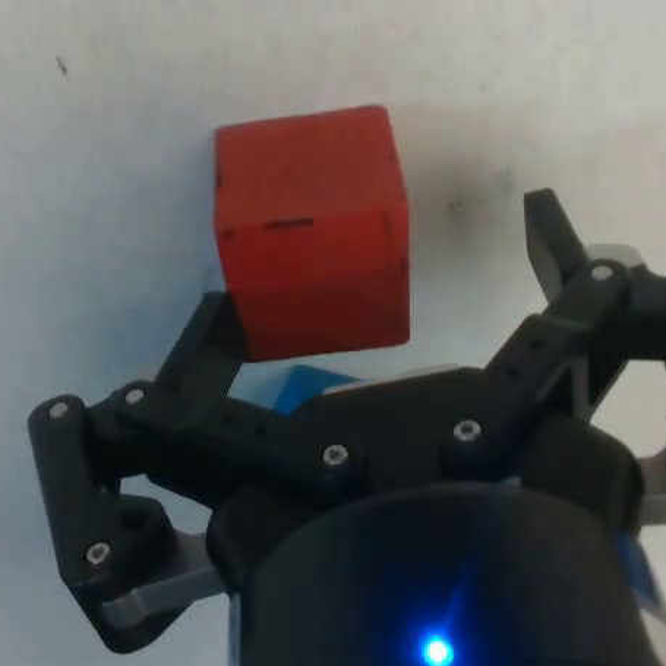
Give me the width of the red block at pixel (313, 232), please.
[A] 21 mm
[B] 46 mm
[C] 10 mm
B
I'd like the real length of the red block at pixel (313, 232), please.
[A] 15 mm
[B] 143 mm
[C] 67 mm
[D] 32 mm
C
